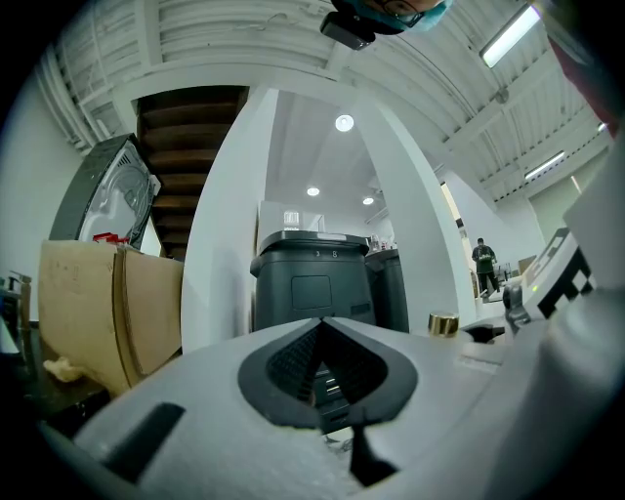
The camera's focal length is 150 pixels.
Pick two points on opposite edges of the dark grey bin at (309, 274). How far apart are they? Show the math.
Actual span ≈ 48.9 cm
Edge pixels: (257, 280), (367, 276)
Apparent span = √((367 - 257)² + (280 - 276)²) = 110 px
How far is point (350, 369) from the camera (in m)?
0.074
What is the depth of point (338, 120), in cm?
330.6
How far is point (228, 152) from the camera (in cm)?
52.4
